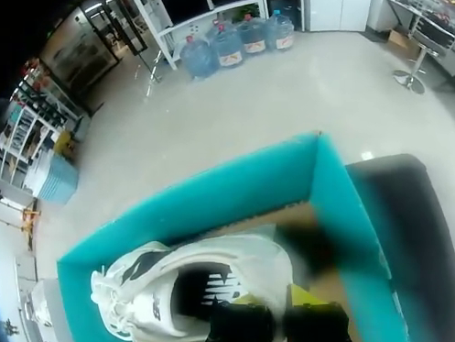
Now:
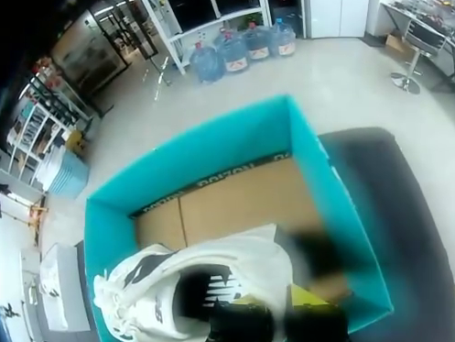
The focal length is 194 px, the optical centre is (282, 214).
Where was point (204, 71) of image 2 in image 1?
[196, 67]
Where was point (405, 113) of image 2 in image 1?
[409, 114]
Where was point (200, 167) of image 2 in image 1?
[185, 225]
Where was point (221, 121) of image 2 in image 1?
[208, 180]
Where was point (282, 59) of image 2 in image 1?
[279, 53]
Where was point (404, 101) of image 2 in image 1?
[408, 101]
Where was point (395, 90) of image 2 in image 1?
[399, 89]
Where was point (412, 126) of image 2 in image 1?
[416, 129]
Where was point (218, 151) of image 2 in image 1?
[208, 210]
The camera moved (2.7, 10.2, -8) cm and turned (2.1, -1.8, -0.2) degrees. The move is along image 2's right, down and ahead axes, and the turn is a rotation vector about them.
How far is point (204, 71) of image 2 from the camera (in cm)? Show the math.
Same point in image 1: (196, 67)
Lens distortion: too large to triangulate
Depth ~ 144.1 cm
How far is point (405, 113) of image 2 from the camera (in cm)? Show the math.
Same point in image 1: (409, 114)
Lens distortion: too large to triangulate
Depth ~ 129.5 cm
